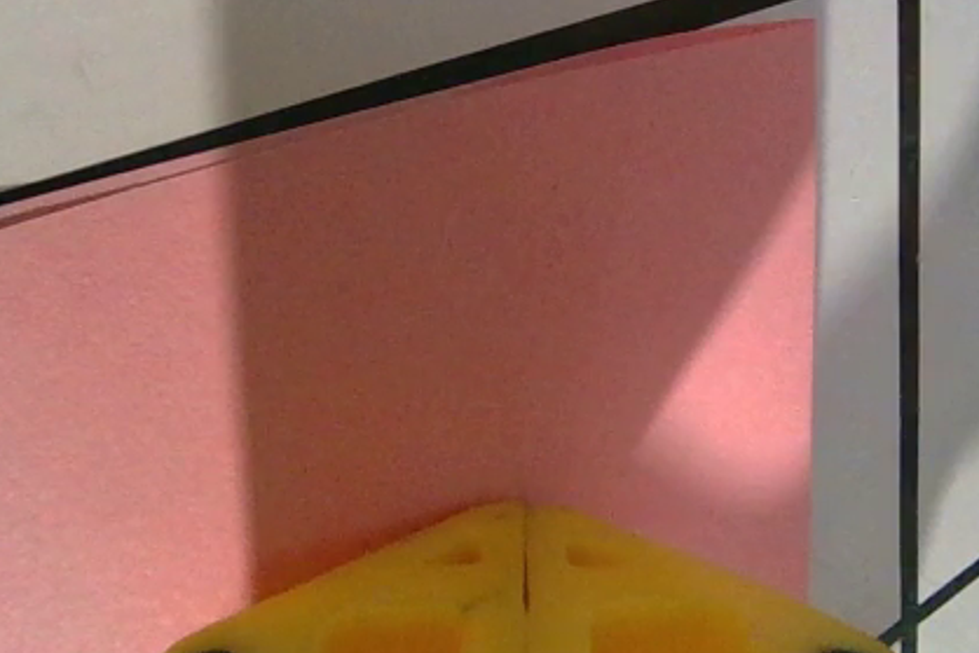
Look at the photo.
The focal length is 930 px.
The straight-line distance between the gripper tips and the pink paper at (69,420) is 4.6 cm.
